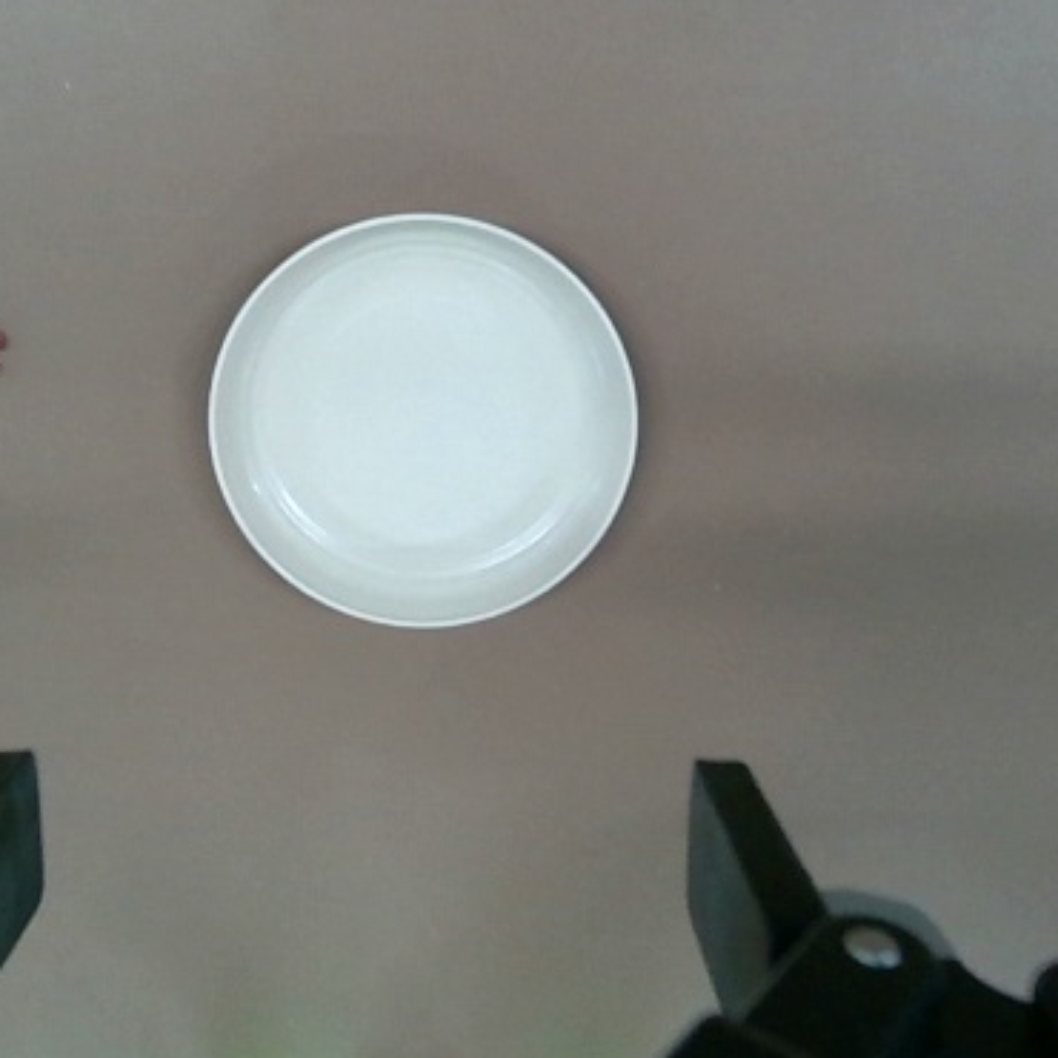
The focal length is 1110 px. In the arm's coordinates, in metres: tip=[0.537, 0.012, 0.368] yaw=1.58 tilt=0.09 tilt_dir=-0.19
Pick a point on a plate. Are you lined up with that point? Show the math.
Plate: pixel (424, 393)
Where the gripper would land: (431, 347)
Gap right in the image ≈ -0.003 m
Gap up in the image ≈ -0.022 m
Image right, in the arm's axes = (cos(yaw), sin(yaw)) = (cos(1.58), sin(1.58)) = (-0.009, 1.000)
Image up, in the arm's axes = (-sin(yaw), cos(yaw)) = (-1.000, -0.009)
Move = gap right × image right + gap up × image up = -0.003 × (-0.009, 1.000) + (-0.022) × (-1.000, -0.009) = (0.022, -0.003) m
Goal = tip + move = (0.537, 0.012) + (0.022, -0.003) = (0.559, 0.009) m
Distance to move = √(0.022² + (-0.003)²) = 0.022 m
Lined up (within 0.02 m)? 0.022 ≥ 0.02, so no
